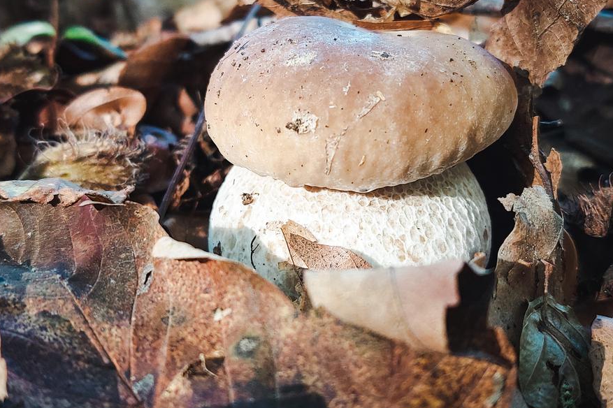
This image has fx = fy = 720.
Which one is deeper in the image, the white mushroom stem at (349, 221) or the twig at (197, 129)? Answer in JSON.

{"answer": "twig"}

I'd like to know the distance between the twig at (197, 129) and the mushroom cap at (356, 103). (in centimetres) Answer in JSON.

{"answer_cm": 6}

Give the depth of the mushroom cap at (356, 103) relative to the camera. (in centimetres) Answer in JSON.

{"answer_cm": 12}

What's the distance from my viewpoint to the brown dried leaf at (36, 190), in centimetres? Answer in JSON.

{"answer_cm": 13}

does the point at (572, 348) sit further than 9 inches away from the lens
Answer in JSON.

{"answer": false}

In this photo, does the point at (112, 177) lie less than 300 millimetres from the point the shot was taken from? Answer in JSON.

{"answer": true}

